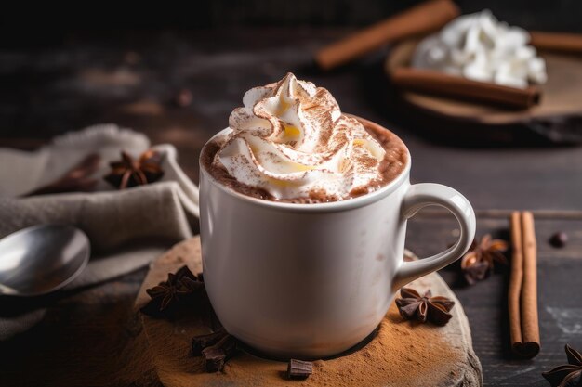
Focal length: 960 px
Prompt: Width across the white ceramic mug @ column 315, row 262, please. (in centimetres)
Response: Around 11.3 cm.

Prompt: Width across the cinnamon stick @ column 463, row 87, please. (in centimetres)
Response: Around 1.5 cm.

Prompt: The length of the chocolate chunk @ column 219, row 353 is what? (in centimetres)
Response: Around 1.8 cm.

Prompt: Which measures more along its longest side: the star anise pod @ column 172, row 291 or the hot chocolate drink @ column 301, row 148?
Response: The hot chocolate drink.

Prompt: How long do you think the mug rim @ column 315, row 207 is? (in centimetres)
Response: Around 7.8 cm.

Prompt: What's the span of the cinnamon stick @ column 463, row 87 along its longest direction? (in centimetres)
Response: Around 10.8 cm.

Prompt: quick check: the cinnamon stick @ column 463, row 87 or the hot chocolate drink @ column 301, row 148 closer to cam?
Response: The hot chocolate drink.

